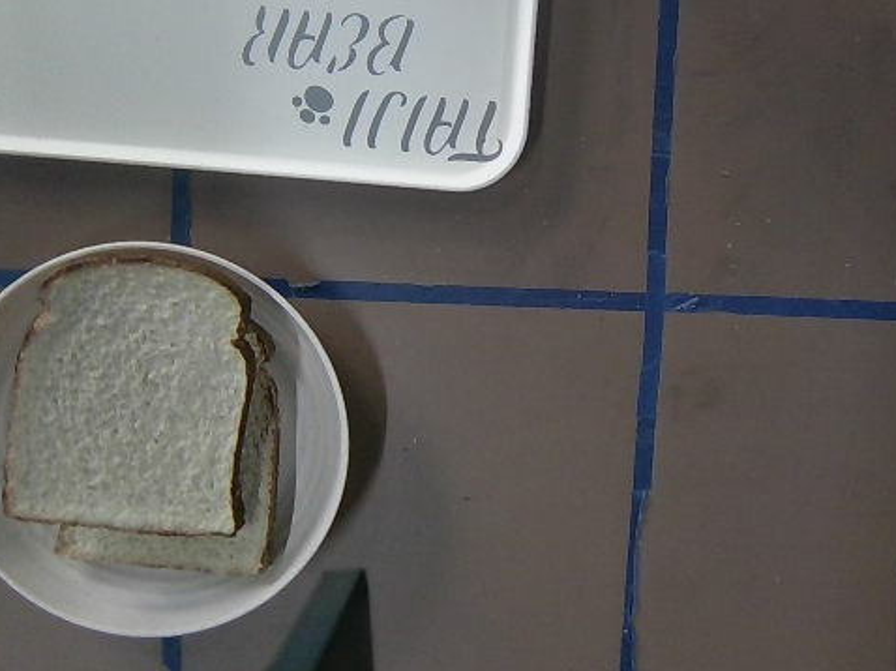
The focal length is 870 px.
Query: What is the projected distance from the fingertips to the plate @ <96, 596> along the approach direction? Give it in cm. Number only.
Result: 26.7
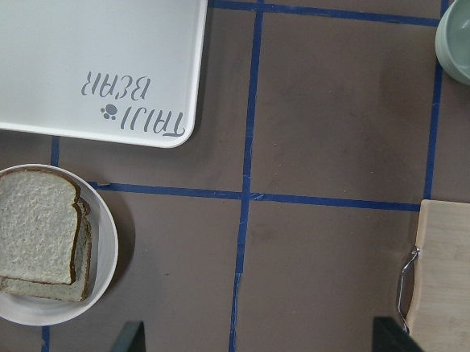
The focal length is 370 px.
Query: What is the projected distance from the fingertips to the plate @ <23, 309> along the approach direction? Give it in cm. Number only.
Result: 29.5
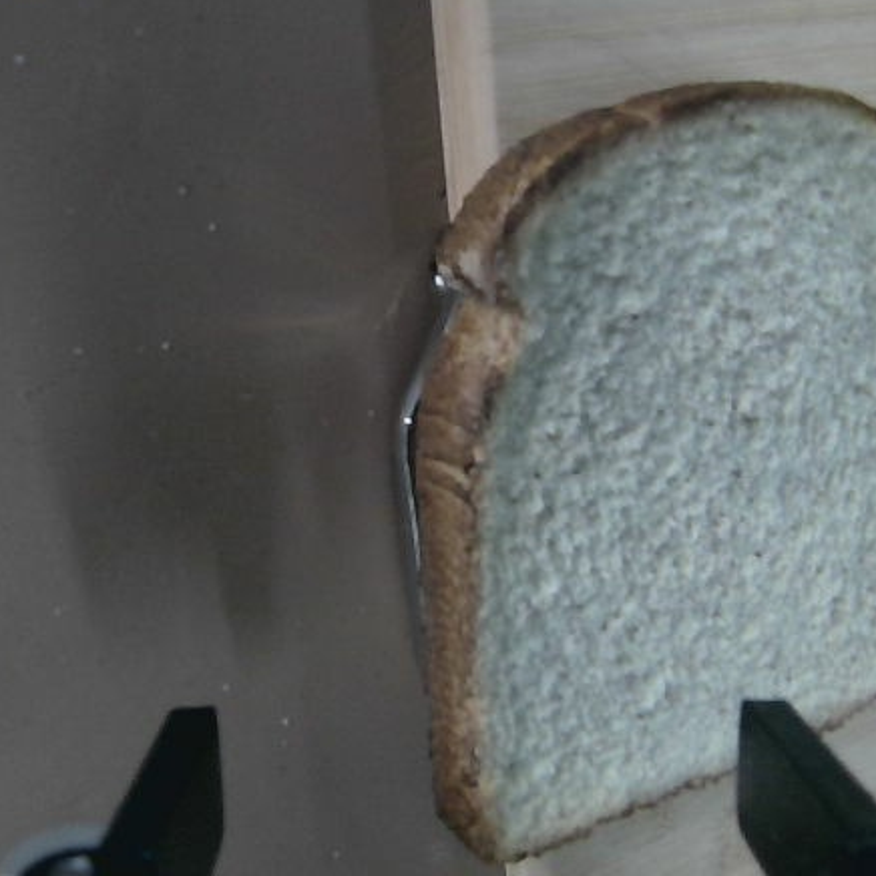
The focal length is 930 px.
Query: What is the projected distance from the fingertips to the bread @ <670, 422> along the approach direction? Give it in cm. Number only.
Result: 0.9
